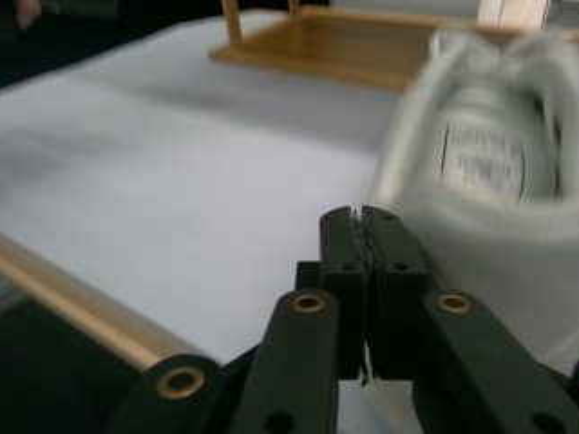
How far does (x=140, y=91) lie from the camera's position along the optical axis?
1.411 ft

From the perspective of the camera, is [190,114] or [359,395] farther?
[190,114]

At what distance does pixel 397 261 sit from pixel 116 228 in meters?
0.23

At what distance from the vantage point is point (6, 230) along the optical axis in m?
0.27

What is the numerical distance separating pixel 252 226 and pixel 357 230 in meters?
0.15

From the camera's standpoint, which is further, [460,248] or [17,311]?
[17,311]

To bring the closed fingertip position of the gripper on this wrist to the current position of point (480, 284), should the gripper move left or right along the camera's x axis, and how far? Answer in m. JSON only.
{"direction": "right", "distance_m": 0.028}

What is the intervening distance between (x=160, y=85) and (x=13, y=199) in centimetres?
19.9

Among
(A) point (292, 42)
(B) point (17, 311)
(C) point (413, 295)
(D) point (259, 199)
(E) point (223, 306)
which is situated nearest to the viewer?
(C) point (413, 295)

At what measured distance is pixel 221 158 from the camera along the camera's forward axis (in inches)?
12.31

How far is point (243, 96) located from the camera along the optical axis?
1.295 feet

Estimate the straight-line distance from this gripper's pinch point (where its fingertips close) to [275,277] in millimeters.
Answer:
110

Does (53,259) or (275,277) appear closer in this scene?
(275,277)

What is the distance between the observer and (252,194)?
0.898 ft

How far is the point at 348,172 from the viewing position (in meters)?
0.28

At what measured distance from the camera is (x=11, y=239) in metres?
0.27

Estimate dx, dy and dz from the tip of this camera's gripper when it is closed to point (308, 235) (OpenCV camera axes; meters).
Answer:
(-0.007, 0.003, 0.125)

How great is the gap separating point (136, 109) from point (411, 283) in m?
0.38

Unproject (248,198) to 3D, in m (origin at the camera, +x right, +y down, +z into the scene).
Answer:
(-0.027, -0.013, 0.271)

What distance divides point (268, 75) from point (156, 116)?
0.13 m

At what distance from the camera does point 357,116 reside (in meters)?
0.34

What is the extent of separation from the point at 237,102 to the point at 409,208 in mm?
321

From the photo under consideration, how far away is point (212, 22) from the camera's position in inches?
23.90

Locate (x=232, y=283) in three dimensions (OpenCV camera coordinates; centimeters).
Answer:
(-3.0, 3.6, 21.6)

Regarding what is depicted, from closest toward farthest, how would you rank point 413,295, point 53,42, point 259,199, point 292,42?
1. point 413,295
2. point 259,199
3. point 292,42
4. point 53,42

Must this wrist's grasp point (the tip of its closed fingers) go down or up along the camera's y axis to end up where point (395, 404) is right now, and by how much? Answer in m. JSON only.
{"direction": "down", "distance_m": 0.058}

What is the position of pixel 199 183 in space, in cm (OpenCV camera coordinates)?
(-6.4, -2.4, 28.9)
